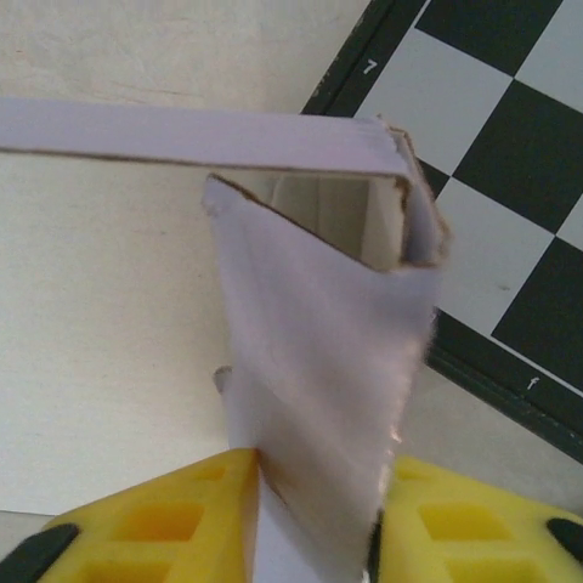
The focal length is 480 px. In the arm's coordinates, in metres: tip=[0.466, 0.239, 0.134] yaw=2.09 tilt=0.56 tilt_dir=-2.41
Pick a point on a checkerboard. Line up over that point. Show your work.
Checkerboard: pixel (545, 109)
Spot straight below the gripper: (309, 473)
Offset right in the picture ≈ 0.073 m
Offset up in the picture ≈ 0.101 m
Picture right, in the arm's axes = (cos(yaw), sin(yaw)) = (cos(2.09), sin(2.09)) = (-0.496, 0.868)
Picture up, in the arm's axes = (-sin(yaw), cos(yaw)) = (-0.868, -0.496)
Move = offset right × picture right + offset up × picture up = 0.073 × (-0.496, 0.868) + 0.101 × (-0.868, -0.496) = (-0.124, 0.013) m
New position = tip + move = (0.466, 0.239) + (-0.124, 0.013) = (0.342, 0.252) m
Length of the move = √((-0.124)² + 0.013²) = 0.125 m
Lined up before moving (within 0.02 m)? 0.125 ≥ 0.02, so no
